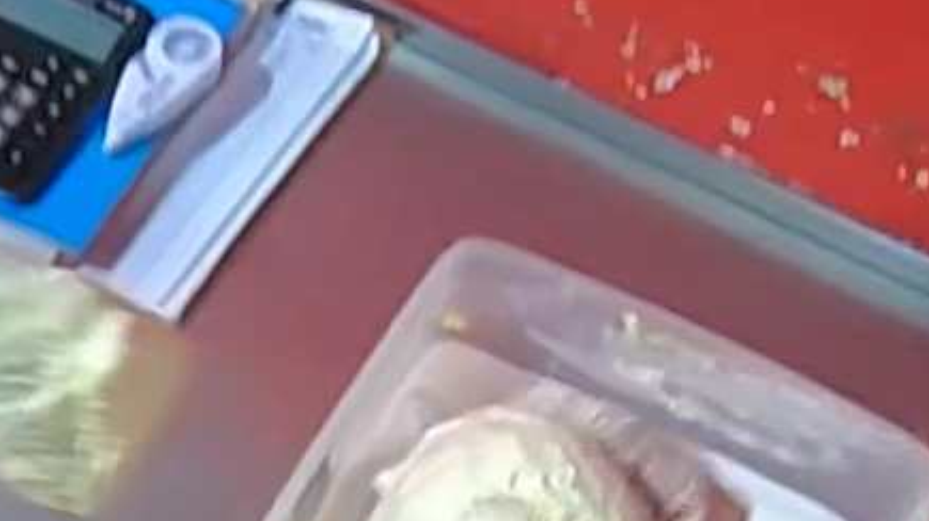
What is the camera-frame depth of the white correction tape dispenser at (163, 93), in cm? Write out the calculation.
Opposite edges: (205, 21), (109, 153)
Actual span parallel to the image plane ≈ 8.9 cm
Span in the image = sqrt((205 - 109)^2 + (153 - 21)^2) = 163 px
Focal length ≈ 1360 px
Distance = focal length * actual span / span in the image = 1360 * 8.9 / 163 = 74.3 cm
